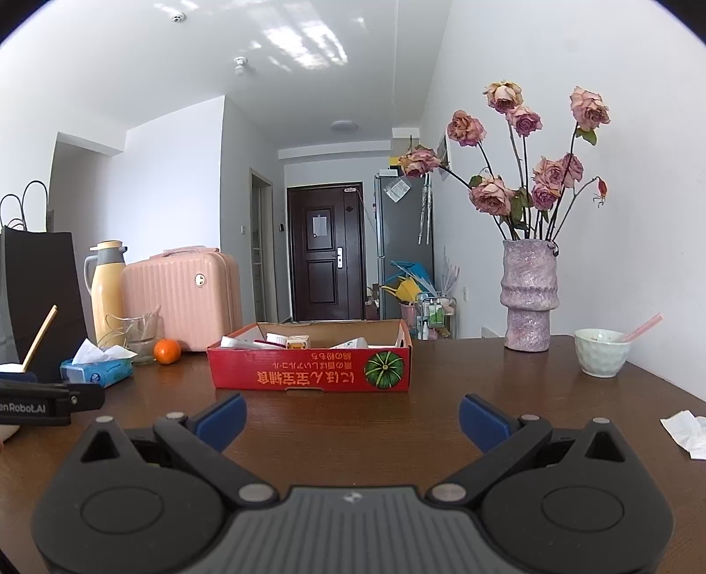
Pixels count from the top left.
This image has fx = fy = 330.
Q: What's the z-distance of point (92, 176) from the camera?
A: Around 2.73 m.
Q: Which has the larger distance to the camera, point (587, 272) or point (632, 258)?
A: Point (587, 272) is the farther one.
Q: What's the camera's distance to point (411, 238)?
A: Close to 3.13 m.
